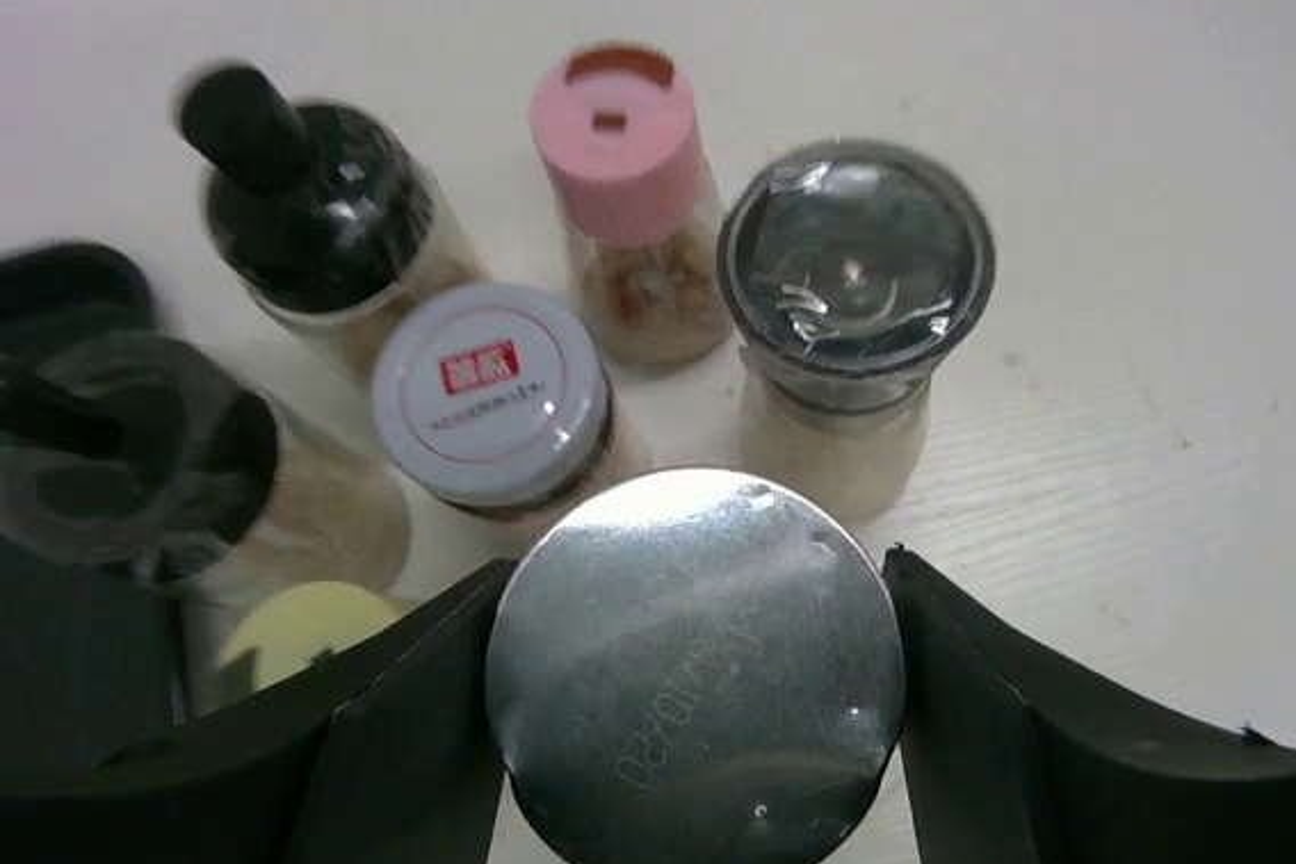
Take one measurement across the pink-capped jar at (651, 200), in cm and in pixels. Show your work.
Actual span ≈ 4.6 cm
Edges: (565, 223), (713, 184)
Span in pixels = sqrt((713 - 565)^2 + (223 - 184)^2) = 153 px
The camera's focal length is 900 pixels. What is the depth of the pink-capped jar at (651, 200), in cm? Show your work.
Distance = focal length * actual span / span in pixels = 900 * 4.6 / 153 = 27.1 cm
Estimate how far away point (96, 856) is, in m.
0.050
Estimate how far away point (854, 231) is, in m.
0.206
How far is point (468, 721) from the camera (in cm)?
11.6
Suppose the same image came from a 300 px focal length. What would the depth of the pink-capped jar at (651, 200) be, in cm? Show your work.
Distance = focal length * actual span / span in pixels = 300 * 4.6 / 153 = 9.0 cm
